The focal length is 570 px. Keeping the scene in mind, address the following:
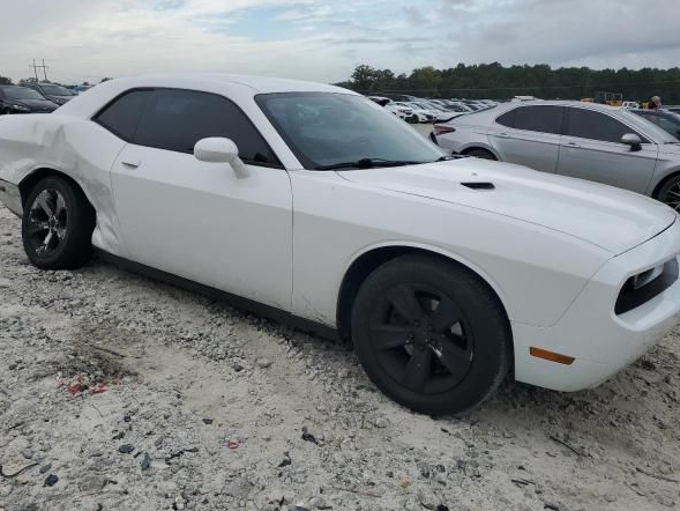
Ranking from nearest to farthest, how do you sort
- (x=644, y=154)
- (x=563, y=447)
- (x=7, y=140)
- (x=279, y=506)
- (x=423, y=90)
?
1. (x=279, y=506)
2. (x=563, y=447)
3. (x=7, y=140)
4. (x=644, y=154)
5. (x=423, y=90)

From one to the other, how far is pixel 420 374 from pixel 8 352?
2252 mm

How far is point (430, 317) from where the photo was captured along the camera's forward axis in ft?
8.29

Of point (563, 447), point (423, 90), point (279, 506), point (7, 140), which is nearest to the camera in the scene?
point (279, 506)

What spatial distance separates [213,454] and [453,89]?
63.3 meters

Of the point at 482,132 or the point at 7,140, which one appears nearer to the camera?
the point at 7,140

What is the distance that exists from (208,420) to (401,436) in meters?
0.87

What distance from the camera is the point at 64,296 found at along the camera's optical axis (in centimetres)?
387

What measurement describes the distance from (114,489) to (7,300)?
2255 mm

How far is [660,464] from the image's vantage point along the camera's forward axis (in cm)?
241

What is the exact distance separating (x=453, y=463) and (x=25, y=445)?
5.83 ft

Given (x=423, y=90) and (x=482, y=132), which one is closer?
(x=482, y=132)

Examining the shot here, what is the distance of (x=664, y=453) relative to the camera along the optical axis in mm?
2478

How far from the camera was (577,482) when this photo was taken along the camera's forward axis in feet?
7.44

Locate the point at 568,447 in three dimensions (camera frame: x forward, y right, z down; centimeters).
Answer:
(249, 101, 85)

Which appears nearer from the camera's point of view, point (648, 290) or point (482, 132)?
point (648, 290)

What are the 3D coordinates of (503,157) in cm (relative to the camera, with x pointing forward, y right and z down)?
(795, 230, -137)

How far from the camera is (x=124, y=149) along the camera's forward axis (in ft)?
12.0

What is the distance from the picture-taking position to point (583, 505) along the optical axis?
7.01 ft

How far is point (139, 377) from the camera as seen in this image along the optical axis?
9.55 ft

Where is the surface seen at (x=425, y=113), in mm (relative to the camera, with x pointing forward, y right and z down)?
(32315, 4860, -8038)

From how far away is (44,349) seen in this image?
315cm

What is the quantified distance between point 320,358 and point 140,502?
4.33 feet
